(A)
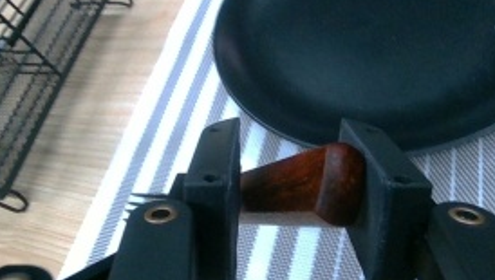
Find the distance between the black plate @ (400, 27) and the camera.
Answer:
approximately 10.0 inches
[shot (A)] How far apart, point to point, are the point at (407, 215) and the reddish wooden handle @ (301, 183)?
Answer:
approximately 1.0 inches
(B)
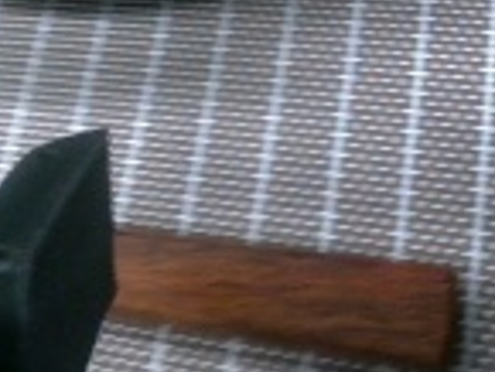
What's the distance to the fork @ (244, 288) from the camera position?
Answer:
approximately 4.7 inches
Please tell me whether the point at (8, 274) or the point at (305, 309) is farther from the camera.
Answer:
the point at (305, 309)
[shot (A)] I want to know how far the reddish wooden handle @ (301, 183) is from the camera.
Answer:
approximately 3.7 inches
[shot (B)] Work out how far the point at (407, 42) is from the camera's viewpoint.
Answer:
approximately 5.4 inches
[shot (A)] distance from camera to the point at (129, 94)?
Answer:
approximately 12.0 inches
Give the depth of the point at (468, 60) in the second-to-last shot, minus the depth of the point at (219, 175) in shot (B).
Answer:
3.5 inches
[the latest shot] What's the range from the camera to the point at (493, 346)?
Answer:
approximately 4.8 inches
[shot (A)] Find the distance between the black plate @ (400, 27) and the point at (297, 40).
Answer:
approximately 2.7 inches
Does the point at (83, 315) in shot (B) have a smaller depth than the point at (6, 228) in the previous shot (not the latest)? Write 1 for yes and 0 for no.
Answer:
1
